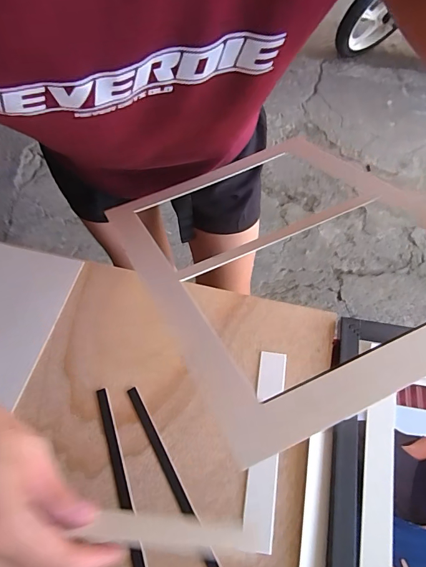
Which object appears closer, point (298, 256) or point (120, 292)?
point (120, 292)

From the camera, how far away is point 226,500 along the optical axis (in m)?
0.317

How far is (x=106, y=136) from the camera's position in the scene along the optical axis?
1.102 feet

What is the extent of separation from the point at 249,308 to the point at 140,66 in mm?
235

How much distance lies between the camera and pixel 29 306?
0.408 meters

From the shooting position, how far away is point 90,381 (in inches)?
14.77

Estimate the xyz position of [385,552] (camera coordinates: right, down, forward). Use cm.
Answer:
(14.1, 22.1, 29.3)

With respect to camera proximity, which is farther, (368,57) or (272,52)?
(368,57)

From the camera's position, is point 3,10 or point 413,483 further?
point 413,483

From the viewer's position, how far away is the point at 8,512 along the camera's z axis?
18.5 centimetres

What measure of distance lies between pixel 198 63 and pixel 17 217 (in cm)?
140.8

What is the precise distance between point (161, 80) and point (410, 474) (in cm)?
38.5

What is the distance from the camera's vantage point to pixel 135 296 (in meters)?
0.422

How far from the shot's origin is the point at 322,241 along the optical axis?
138.0 centimetres

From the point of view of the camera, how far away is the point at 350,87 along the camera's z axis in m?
1.881

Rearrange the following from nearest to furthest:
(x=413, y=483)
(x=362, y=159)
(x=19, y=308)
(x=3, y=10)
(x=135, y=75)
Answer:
(x=3, y=10) < (x=135, y=75) < (x=413, y=483) < (x=19, y=308) < (x=362, y=159)

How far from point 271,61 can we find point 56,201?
1423 mm

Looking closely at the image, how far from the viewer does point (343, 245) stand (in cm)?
139.3

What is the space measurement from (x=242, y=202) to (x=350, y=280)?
0.855m

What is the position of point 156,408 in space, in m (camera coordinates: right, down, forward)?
(-0.054, 0.119, 0.359)

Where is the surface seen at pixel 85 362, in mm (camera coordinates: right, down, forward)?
(-127, 81, 385)

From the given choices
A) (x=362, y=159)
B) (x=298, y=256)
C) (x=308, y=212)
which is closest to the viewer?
(x=298, y=256)
